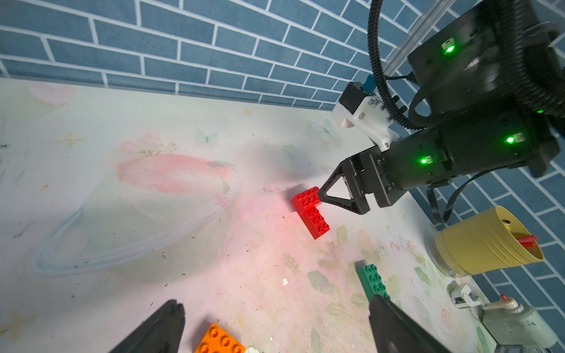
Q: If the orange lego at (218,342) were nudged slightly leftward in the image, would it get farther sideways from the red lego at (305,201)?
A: yes
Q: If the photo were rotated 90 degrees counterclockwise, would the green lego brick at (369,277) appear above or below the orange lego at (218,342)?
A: above
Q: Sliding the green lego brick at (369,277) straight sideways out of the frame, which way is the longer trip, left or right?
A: left
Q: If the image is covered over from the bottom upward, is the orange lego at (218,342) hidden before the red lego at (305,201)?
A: yes
